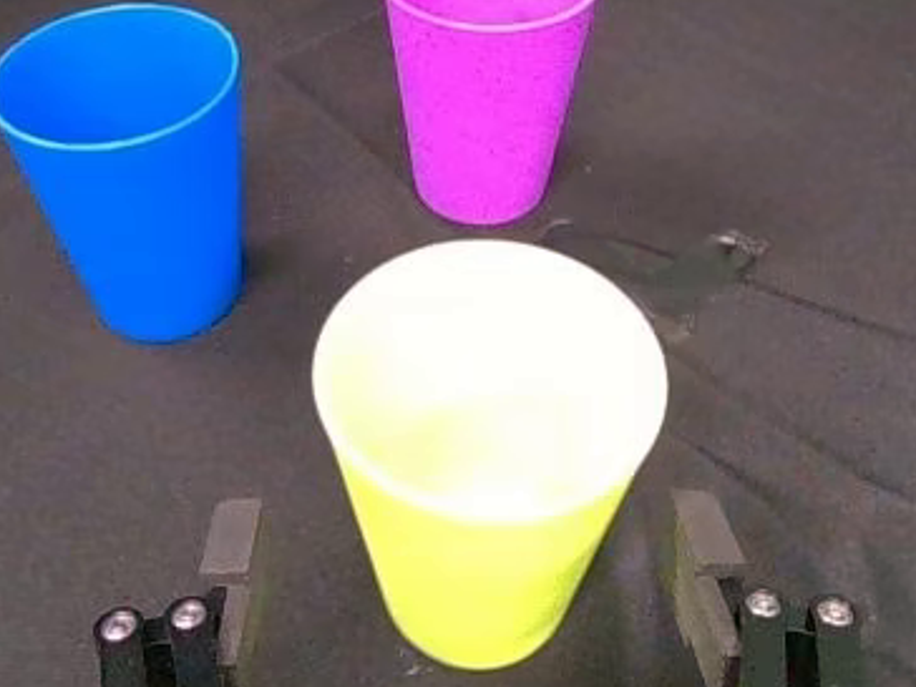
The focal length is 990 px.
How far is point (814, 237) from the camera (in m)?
0.320
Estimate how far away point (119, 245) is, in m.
0.256
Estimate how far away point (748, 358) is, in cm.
28.5
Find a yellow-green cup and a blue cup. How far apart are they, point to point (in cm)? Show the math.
Yellow-green cup: pixel (489, 376), depth ≈ 21.7 cm
Blue cup: pixel (117, 104), depth ≈ 28.7 cm
Gap in the image plane ≈ 12.2 cm
Depth gap = 28.7 - 21.7 = 7.0 cm
Distance = √(gap in the image plane² + depth gap²) = √(12.2² + 7.0²) = 14.1 cm
